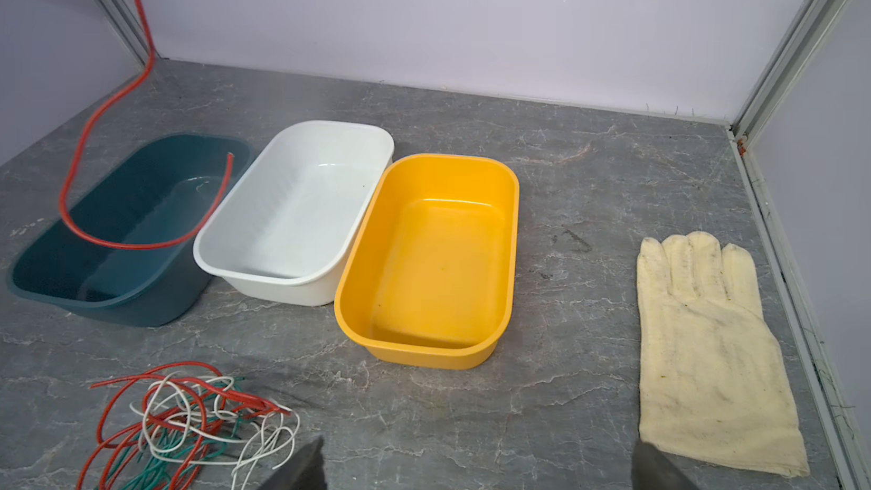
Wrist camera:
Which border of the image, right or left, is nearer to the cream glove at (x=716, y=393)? Right
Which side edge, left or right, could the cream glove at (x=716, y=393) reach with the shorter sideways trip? Right
